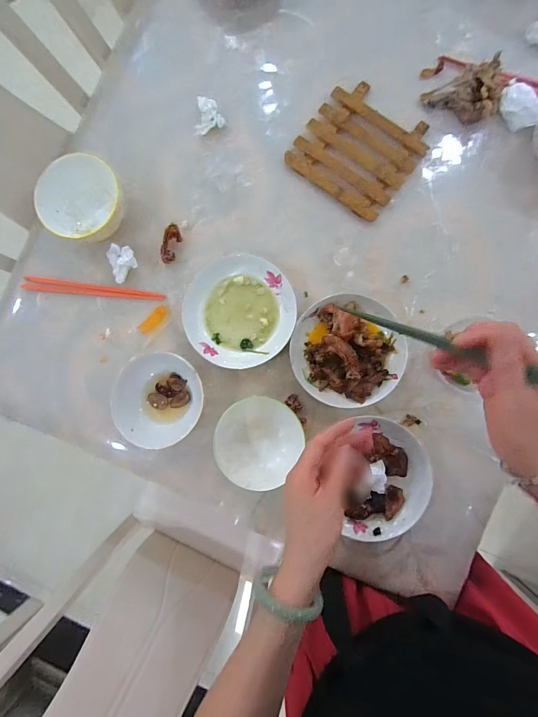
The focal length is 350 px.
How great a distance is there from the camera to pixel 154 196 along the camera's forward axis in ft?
1.89

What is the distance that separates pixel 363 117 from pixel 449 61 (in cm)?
15.7

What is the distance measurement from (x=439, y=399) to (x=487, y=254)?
0.771 ft

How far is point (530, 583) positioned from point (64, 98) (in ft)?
5.83

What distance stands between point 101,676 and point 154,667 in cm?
7.9

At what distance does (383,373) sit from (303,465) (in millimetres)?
225

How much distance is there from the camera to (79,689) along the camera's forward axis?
50.9cm

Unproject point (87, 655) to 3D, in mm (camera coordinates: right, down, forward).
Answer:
(-285, 465, 546)

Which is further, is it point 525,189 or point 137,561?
point 137,561

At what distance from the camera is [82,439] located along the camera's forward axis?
559mm

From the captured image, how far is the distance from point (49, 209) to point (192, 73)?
1.100 feet

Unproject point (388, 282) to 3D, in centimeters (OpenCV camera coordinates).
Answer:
(18.5, -11.8, 54.2)

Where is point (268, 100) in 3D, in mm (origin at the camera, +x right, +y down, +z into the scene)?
(-1, -435, 589)

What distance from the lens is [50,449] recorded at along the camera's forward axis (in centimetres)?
132.3

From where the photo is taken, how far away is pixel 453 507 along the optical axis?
0.52 m

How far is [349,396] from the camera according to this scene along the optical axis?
50.9 cm

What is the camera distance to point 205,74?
59.3 centimetres

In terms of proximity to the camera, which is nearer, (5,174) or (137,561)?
(5,174)

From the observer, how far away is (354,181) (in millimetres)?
543

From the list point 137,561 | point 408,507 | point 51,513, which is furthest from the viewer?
point 51,513

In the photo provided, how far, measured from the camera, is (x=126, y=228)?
56.1cm

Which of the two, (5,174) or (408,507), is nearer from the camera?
(408,507)

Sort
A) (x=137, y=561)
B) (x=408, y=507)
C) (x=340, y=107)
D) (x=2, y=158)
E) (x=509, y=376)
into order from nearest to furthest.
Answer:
(x=509, y=376)
(x=408, y=507)
(x=340, y=107)
(x=2, y=158)
(x=137, y=561)
